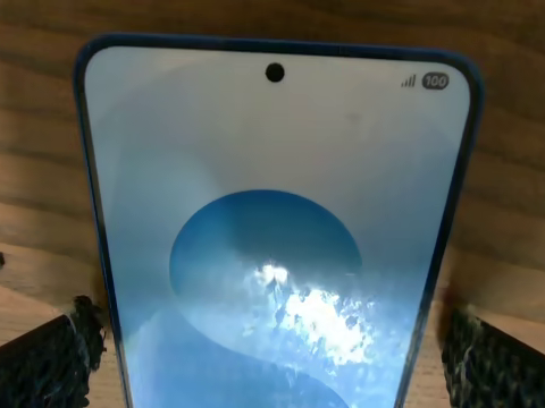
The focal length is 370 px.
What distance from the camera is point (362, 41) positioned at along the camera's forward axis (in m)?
0.071

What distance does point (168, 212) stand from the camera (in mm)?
78

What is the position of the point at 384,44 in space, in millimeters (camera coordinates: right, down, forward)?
(22, -31, 71)

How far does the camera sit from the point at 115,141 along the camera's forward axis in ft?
0.238

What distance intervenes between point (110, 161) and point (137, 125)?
0.39 inches

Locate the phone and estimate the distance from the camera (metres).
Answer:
(271,227), 0.078 metres

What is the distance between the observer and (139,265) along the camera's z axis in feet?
0.276

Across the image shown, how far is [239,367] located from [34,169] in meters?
0.068

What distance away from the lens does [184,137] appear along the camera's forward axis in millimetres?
71

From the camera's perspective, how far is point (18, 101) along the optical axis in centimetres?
7.8

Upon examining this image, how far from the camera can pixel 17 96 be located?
0.254 feet

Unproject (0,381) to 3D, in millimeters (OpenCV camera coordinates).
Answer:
(-49, 32, 66)

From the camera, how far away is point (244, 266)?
3.23 inches

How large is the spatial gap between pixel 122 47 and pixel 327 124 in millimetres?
40

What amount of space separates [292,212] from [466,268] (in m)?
0.047
